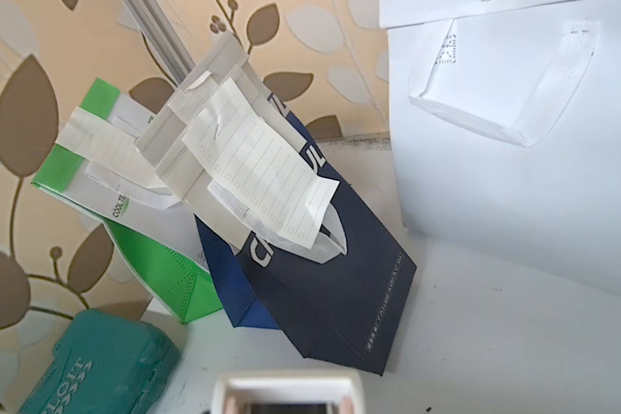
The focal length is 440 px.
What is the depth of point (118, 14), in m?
0.701
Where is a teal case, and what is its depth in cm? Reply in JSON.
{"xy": [116, 358], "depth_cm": 54.3}
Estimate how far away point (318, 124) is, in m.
0.741
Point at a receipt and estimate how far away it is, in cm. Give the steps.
Position in the image: (242, 153)
Edge pixels: (200, 108), (320, 225)
Size in the image = sqrt((320 - 200)^2 + (225 - 108)^2) = 168 px
True size ≈ 13.7 cm
Distance = focal length * true size / size in the image = 440 * 13.7 / 168 = 35.9 cm
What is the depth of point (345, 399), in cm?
7.4
